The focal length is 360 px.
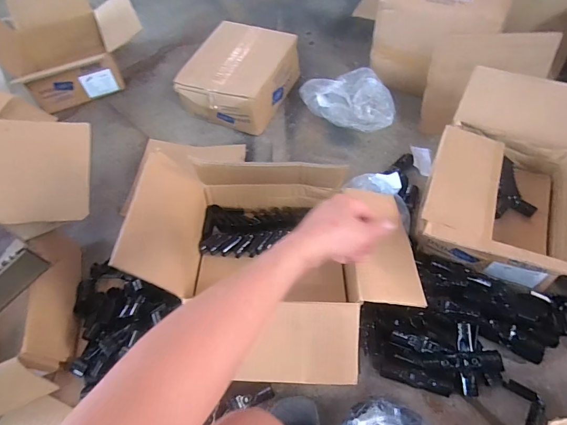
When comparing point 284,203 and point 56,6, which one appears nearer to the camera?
point 284,203

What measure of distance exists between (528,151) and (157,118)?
3.572 feet

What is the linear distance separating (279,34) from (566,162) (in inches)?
34.22

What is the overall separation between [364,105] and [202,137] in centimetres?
49.4

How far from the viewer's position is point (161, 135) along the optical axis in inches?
44.90

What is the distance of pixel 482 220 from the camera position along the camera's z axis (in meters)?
0.733

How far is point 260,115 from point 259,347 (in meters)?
0.701

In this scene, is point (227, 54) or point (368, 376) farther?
point (227, 54)

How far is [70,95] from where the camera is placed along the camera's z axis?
1.220m

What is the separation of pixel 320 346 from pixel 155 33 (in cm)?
143.8

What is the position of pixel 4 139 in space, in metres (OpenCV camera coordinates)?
(-0.688, -0.180, 0.878)

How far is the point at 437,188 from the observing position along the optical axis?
0.787m

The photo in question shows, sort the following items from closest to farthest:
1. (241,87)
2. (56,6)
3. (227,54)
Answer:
(241,87) < (227,54) < (56,6)

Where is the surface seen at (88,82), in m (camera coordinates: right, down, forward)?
(-0.667, -0.443, 1.216)

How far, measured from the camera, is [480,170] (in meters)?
0.823

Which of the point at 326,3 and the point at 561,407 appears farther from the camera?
the point at 326,3

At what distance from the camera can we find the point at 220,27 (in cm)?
123.4

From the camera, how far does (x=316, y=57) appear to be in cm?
134.3

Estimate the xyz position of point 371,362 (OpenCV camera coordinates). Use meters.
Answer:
(0.175, 0.297, 0.708)

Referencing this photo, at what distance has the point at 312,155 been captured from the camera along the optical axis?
1.064 metres

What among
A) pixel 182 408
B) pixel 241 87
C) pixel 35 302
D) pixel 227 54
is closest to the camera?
pixel 182 408

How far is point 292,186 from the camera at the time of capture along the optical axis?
0.802 m

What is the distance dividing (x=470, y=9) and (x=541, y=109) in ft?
1.088
